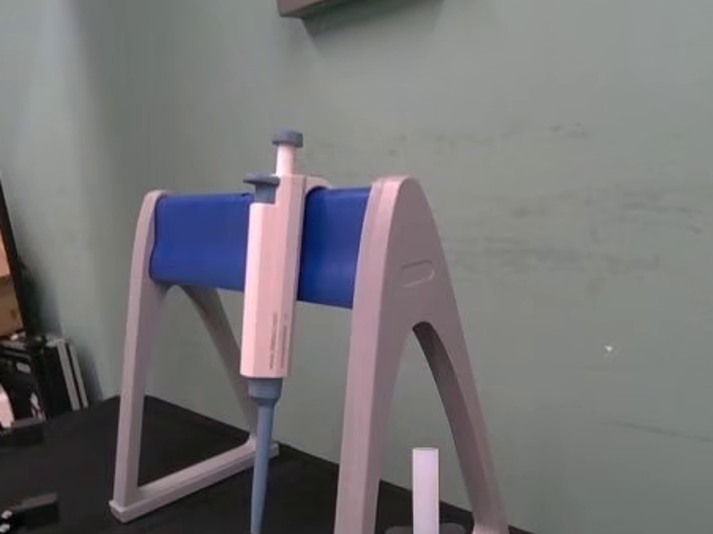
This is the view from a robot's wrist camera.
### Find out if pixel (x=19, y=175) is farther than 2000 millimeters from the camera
No

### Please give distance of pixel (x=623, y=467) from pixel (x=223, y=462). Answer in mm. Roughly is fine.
442 millimeters

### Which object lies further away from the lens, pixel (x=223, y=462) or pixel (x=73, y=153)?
Pixel (x=73, y=153)

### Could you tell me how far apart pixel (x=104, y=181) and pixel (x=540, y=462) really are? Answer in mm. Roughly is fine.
1081 millimeters

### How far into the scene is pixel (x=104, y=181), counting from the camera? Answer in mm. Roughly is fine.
1379 millimeters

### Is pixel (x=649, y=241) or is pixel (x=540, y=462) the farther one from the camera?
Pixel (x=540, y=462)

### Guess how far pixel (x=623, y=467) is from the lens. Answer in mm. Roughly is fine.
673 millimeters

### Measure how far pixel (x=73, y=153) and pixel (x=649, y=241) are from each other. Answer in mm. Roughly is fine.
1277 millimeters

